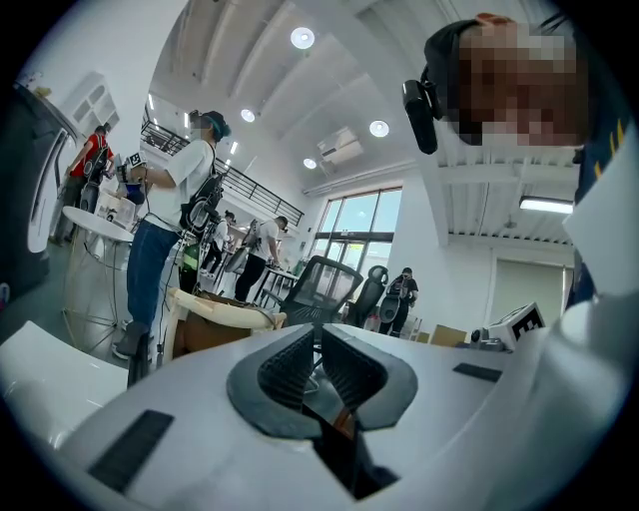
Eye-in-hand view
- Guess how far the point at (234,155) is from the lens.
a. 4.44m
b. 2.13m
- a.
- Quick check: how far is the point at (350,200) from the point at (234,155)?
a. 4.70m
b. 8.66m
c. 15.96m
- a.
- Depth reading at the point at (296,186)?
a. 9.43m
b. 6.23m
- b.
